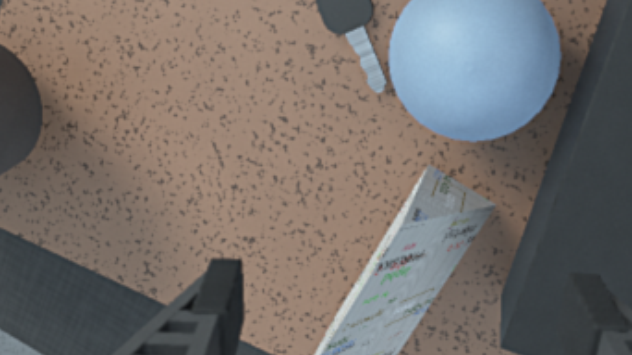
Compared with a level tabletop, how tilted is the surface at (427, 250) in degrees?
67
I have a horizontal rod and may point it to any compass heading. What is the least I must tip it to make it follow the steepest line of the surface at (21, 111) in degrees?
80
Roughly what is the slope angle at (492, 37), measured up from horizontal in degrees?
23
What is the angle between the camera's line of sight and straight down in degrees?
22
